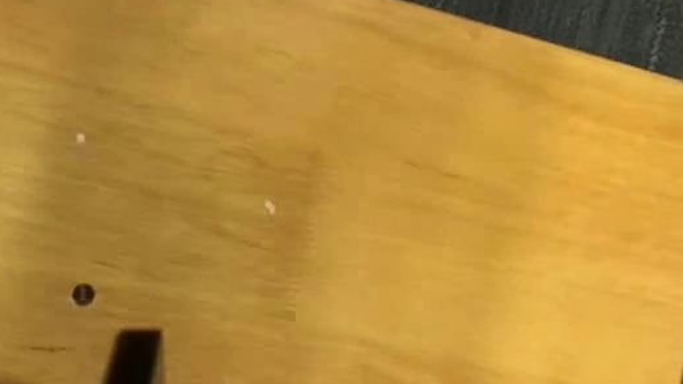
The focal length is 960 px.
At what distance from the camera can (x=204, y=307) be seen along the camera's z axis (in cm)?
40.7

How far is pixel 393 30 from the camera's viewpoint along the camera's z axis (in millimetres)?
432

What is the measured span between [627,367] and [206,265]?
0.660 feet

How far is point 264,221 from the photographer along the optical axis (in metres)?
0.415

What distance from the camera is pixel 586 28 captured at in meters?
1.297

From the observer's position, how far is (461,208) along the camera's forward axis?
0.436m

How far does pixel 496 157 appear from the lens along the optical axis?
1.446 feet

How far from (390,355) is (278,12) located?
15.8cm

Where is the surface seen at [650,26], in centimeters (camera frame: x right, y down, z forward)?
(39.7, -21.0, 131.7)

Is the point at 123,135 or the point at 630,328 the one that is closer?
the point at 123,135

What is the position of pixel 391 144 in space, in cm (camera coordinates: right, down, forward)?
(2.1, -2.0, 43.0)

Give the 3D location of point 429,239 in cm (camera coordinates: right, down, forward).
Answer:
(3.9, 2.2, 43.2)

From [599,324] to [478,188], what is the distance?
0.086m

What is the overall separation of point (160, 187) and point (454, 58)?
0.142m

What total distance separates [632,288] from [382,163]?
0.131m

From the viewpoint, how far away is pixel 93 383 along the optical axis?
15.53 inches

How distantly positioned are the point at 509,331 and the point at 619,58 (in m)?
0.943

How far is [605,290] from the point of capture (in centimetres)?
45.1

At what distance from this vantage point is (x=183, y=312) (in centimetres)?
40.5

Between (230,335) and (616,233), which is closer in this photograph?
(230,335)
